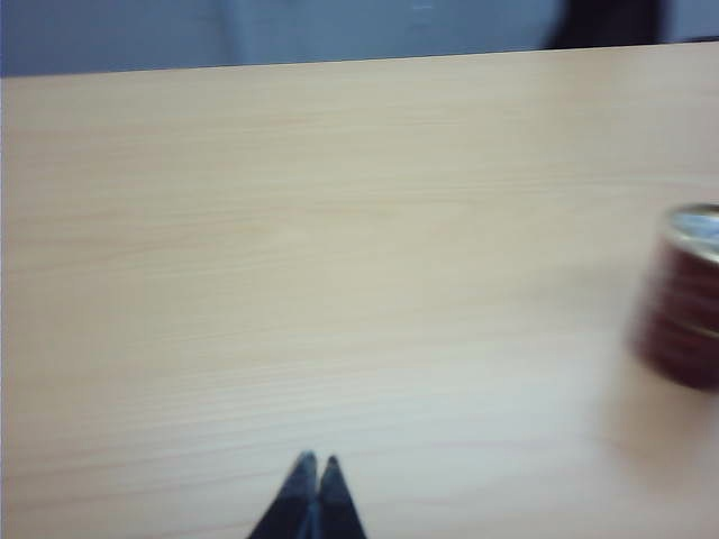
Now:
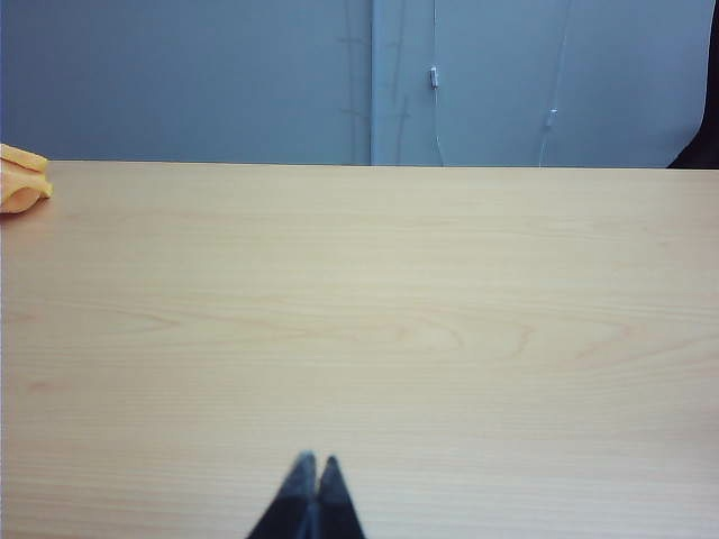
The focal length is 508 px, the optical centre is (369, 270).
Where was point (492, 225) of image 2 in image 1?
[366, 117]
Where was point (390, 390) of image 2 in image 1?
[257, 289]
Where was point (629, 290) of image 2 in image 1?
[496, 167]
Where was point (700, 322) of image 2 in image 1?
[559, 190]
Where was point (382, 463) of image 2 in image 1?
[248, 360]
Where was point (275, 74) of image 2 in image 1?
out of view
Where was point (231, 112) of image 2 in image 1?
[85, 24]
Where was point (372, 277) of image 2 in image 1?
[238, 180]
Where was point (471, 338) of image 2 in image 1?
[342, 230]
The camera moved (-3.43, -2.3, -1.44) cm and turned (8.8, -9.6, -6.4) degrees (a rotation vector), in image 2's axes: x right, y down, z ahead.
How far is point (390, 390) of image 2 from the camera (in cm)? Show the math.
Match in image 1: (257, 289)
Lens distortion: small
With the camera's turn undone = (257, 289) rotated by (-8.8, 9.6, 6.4) degrees = (337, 359)
Shift in x = 337 - 390 = -53 px
Pixels from centre = 337 - 369 = -32 px
Depth = (focal length × move right - pixels from centre × move ahead) / shift = (508 × (-3.43) - (-32) × (-1.44)) / (-53) = (-1742.44 - 46.08) / (-53) = -1788.52 / (-53) = 33.7 cm
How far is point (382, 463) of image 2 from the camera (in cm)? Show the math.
Match in image 1: (248, 360)
Lens distortion: small
With the camera's turn undone = (248, 360) rotated by (-8.8, 9.6, 6.4) degrees = (319, 430)
Shift in x = 319 - 382 = -63 px
Pixels from centre = 319 - 369 = -50 px
Depth = (focal length × move right - pixels from centre × move ahead) / shift = (508 × (-3.43) - (-50) × (-1.44)) / (-63) = (-1742.44 - 72) / (-63) = -1814.44 / (-63) = 28.8 cm
